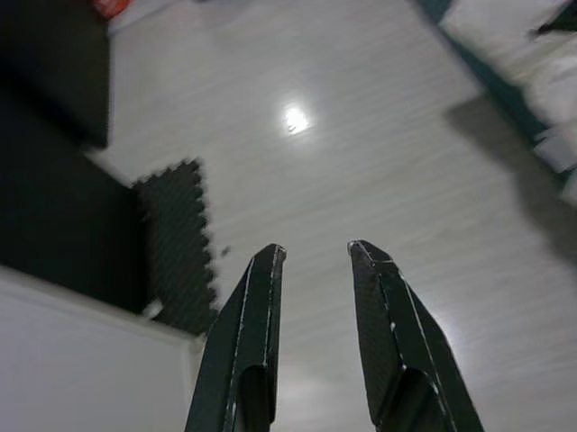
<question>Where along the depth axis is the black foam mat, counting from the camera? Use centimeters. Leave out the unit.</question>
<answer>97.1</answer>
